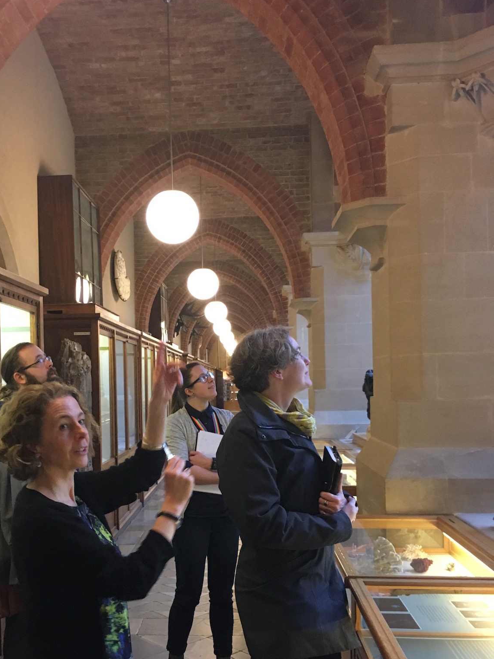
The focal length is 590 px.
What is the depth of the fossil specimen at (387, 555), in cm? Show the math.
Edges: (382, 536), (382, 574)
Real span ≈ 14.2 cm
Apparent span = 574 − 536 = 38 px
Depth = focal length × real span ÷ apparent span = 590 × 14.2 ÷ 38 = 220.5 cm
